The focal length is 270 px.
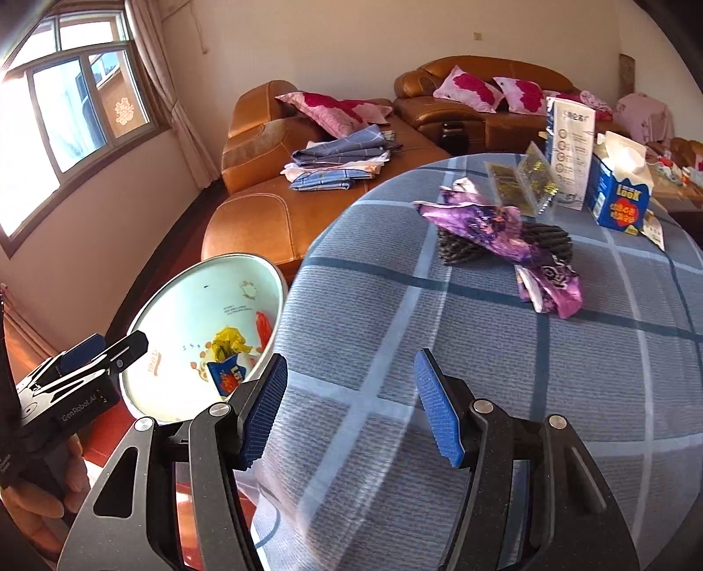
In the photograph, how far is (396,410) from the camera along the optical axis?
13.5 centimetres

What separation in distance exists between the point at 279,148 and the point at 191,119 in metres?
1.84

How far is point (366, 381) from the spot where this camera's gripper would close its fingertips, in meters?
0.03

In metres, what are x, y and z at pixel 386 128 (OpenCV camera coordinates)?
(0.228, -0.936, 1.388)

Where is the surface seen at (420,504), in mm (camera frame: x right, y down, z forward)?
(35, 104, 96)

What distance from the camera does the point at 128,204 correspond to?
133.6 centimetres

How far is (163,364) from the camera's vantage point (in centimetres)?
28.5

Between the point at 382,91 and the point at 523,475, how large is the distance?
8.805 ft

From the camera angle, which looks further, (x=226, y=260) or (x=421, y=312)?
(x=226, y=260)

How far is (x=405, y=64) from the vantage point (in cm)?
178.5

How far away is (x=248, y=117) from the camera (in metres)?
1.13

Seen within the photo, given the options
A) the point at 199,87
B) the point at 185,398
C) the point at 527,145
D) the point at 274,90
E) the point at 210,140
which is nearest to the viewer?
the point at 185,398

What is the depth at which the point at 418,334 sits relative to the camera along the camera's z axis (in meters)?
0.17

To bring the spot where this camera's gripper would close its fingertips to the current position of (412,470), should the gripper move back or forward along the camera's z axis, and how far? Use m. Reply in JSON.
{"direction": "back", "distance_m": 0.019}

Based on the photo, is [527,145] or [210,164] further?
[210,164]

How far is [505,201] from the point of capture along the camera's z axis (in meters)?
0.26

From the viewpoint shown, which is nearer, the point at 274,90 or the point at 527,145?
the point at 274,90

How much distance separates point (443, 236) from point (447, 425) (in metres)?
0.17

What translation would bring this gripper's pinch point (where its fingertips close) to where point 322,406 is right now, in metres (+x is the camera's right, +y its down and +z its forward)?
(-0.016, 0.031, 0.015)

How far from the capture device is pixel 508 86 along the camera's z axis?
1.47 metres

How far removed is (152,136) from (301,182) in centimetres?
178.1

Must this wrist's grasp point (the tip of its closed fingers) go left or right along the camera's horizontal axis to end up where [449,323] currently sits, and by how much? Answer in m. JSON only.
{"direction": "right", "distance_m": 0.067}

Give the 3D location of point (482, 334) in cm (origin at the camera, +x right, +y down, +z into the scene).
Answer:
(8.9, 3.0, 16.4)

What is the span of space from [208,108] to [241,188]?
1706 millimetres

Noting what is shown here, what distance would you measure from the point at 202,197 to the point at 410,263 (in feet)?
8.41

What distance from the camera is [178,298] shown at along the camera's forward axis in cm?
31.0

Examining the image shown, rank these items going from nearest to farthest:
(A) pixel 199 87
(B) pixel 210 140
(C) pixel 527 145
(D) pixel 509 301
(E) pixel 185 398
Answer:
(D) pixel 509 301 → (E) pixel 185 398 → (C) pixel 527 145 → (A) pixel 199 87 → (B) pixel 210 140
